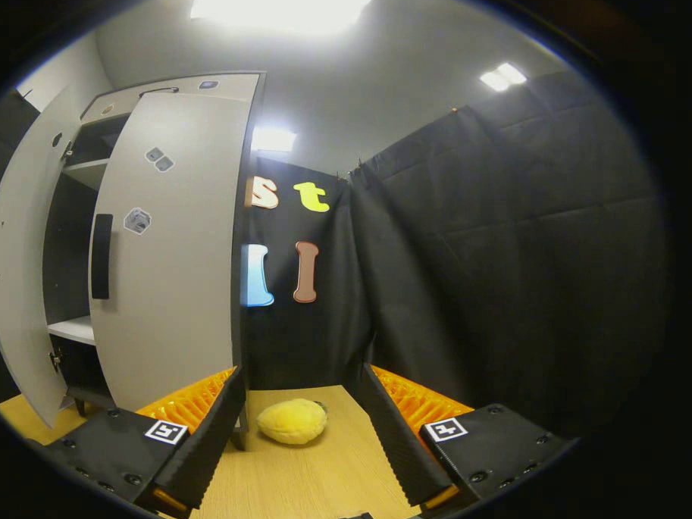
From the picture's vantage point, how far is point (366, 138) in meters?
1.55

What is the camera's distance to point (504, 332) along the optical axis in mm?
640

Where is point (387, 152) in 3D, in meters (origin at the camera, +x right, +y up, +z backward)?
(0.241, 0.630, -1.154)

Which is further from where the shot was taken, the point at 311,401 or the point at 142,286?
the point at 311,401

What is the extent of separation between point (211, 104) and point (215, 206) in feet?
0.83

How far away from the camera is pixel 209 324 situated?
1.090ft

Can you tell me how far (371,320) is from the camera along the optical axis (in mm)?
1154

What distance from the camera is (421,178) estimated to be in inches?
38.38

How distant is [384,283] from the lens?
1118 mm

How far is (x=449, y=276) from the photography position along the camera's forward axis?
0.86 meters

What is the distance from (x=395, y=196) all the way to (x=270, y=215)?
591 millimetres

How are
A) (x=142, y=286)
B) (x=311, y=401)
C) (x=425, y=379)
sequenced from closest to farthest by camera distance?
1. (x=142, y=286)
2. (x=311, y=401)
3. (x=425, y=379)

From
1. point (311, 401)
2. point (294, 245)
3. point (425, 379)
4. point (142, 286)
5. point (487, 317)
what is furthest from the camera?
point (294, 245)

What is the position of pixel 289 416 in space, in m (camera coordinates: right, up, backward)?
(-0.126, -0.470, -0.503)

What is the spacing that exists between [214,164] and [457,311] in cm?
88.6

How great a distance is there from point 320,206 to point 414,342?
88.4cm

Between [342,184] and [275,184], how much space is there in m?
0.47

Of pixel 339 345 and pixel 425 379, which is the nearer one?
pixel 425 379

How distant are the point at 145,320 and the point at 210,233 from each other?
189 millimetres

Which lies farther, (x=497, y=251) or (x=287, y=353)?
(x=287, y=353)

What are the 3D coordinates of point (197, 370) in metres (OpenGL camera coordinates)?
(-0.236, -0.211, -0.305)

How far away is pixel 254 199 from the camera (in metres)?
0.99

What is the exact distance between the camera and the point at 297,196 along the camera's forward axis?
46.06 inches
